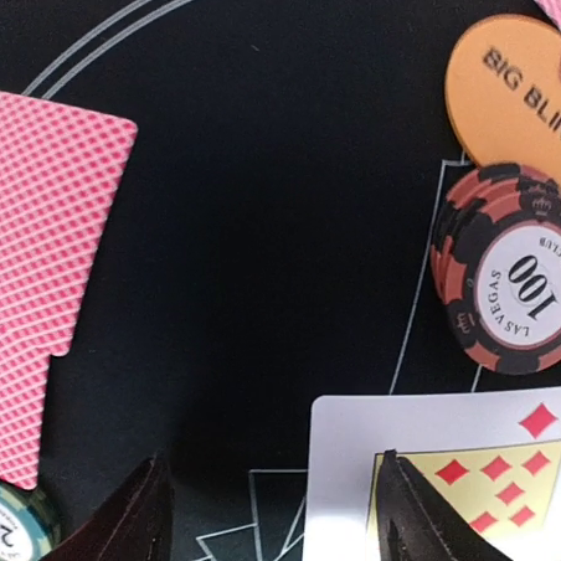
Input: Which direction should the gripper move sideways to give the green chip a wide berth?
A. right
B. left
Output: A
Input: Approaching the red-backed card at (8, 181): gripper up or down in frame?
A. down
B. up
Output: B
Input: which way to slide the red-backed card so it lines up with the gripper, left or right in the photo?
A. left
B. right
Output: B
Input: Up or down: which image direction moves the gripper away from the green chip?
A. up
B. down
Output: A
